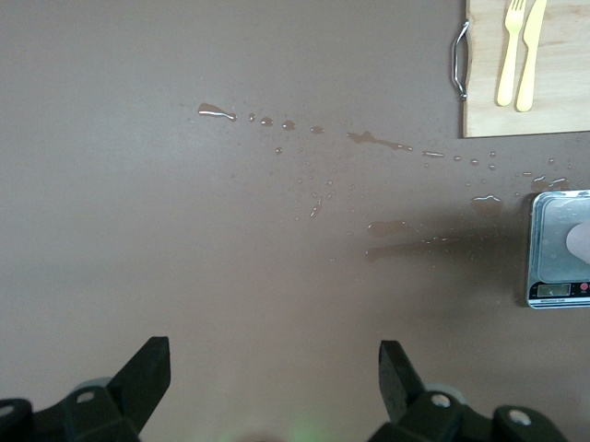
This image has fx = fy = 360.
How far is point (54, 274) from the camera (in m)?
0.64
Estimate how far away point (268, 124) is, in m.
0.59
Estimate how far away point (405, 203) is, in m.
0.61
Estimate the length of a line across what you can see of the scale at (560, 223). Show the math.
Actual span ≈ 20.1 cm
Opposite edges: (558, 191), (558, 307)
Apparent span = 307 − 191 = 116 px
